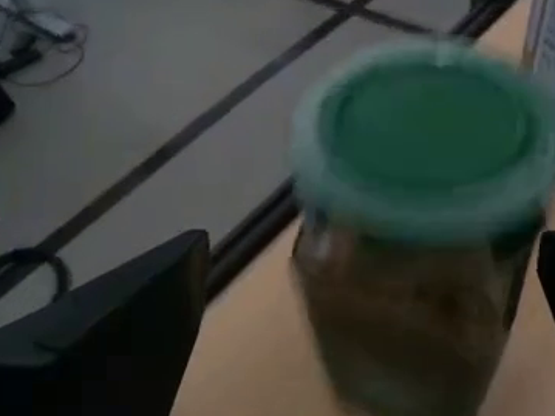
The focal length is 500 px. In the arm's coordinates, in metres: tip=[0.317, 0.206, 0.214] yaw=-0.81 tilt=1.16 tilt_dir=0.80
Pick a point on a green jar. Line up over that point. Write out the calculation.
Green jar: at (430, 220)
Where the gripper would land: (379, 255)
Offset right in the picture ≈ 0.007 m
Offset up in the picture ≈ -0.019 m (measured in the arm's xy plane; from this camera angle, the point appears above the landing spot)
Picture right, in the arm's axes = (cos(yaw), sin(yaw)) = (cos(-0.81), sin(-0.81)) = (0.689, -0.724)
Picture up, in the arm's axes = (-sin(yaw), cos(yaw)) = (0.724, 0.689)
Move = offset right · picture right + offset up · picture up = 0.007 · (0.689, -0.724) + (-0.019) · (0.724, 0.689) = (-0.009, -0.018) m
New position = tip + move = (0.317, 0.206) + (-0.009, -0.018) = (0.308, 0.188) m
Distance to move = √((-0.009)² + (-0.018)²) = 0.02012 m
Lined up already (within 0.02 m)? 0.02012 ≥ 0.02, so no
